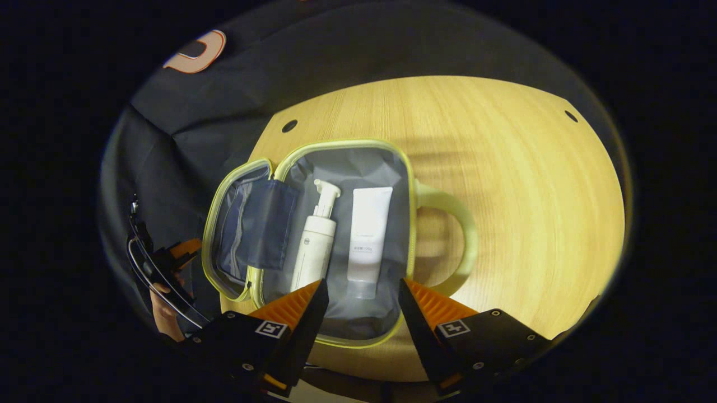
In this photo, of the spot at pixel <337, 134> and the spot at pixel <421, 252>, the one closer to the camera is the spot at pixel <421, 252>.
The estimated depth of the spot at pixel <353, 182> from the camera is 284 mm.
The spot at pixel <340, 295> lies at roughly 225 mm from the camera.
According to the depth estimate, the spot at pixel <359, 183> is 280 mm from the camera.
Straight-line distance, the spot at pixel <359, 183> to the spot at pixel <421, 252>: 149 mm.
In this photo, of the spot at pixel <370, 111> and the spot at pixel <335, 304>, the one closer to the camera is the spot at pixel <335, 304>.
